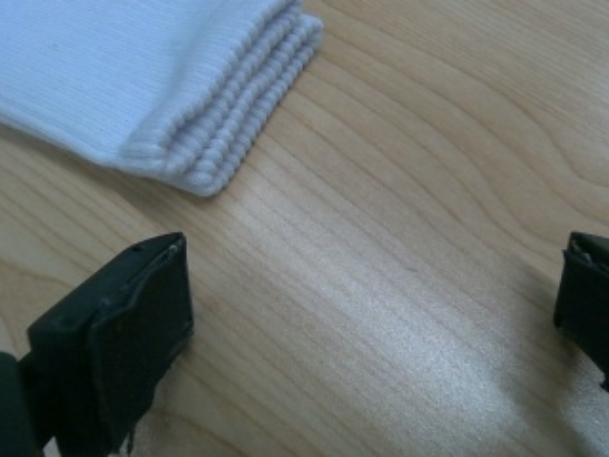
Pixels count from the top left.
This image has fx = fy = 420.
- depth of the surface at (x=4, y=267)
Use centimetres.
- about 11.3cm
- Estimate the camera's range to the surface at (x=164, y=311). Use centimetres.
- about 7.8cm
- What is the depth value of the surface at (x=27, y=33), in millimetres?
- about 136mm
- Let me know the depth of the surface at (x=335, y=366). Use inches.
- about 3.7in
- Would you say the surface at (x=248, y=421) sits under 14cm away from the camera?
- yes
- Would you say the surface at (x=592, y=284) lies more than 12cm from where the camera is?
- no
